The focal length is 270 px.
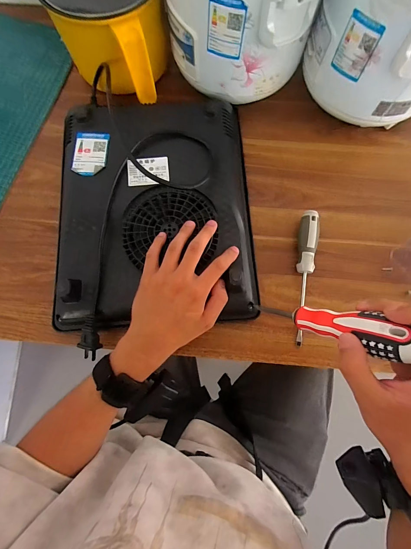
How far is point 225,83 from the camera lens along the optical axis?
1.314ft

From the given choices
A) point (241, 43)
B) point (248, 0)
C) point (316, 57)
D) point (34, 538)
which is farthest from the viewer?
point (316, 57)

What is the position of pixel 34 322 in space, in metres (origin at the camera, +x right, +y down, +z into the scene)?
(-0.234, 0.065, 0.373)

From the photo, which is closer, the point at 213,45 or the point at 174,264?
the point at 174,264

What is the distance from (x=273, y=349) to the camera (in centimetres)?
36.8

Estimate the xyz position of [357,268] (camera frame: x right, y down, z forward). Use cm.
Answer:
(22.0, -0.9, 39.6)

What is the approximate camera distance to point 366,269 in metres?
0.395

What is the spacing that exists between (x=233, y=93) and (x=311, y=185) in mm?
184

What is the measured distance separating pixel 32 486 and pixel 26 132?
48.4 centimetres

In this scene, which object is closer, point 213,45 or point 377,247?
point 213,45

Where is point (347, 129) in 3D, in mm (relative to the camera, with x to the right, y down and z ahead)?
(234, -238, 449)

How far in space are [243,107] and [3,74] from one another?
0.409m

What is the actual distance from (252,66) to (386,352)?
388mm

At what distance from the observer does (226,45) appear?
34.9cm

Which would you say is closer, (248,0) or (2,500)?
(2,500)

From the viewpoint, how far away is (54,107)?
0.462 meters

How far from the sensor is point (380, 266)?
1.291ft

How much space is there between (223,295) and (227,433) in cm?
28.2

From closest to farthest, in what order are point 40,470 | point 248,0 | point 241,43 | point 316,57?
point 40,470 < point 248,0 < point 241,43 < point 316,57

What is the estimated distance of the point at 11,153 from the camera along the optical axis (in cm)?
43.8

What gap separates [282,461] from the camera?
0.462 metres

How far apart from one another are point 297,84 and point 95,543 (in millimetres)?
611

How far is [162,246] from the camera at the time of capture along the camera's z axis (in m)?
0.335
